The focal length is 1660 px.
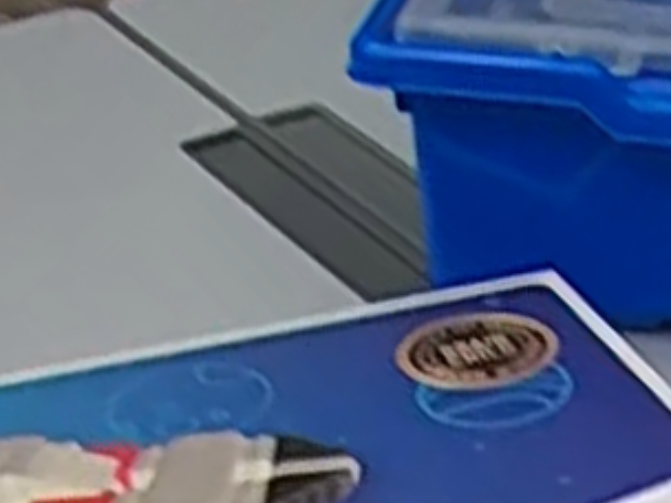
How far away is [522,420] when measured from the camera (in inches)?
22.03

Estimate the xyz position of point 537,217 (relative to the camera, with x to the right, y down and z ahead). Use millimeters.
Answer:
(87, -15, 711)

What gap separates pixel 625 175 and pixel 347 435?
0.687ft

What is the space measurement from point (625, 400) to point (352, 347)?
4.55 inches

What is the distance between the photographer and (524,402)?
1.865 feet

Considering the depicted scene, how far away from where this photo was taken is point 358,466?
1.777ft

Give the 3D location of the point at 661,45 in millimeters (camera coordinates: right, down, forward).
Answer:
(129, -82, 648)

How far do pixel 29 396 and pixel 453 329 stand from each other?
15.6 cm

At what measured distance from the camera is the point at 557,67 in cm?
63.9

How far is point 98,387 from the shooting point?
610 mm

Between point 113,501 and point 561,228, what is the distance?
0.257 m

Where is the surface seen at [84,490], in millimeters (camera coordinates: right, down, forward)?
(-80, 77, 544)

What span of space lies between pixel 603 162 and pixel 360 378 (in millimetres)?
171

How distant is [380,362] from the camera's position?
0.608m

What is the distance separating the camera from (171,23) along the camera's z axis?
3.769ft

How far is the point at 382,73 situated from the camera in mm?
655

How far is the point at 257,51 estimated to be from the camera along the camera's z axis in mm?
1190
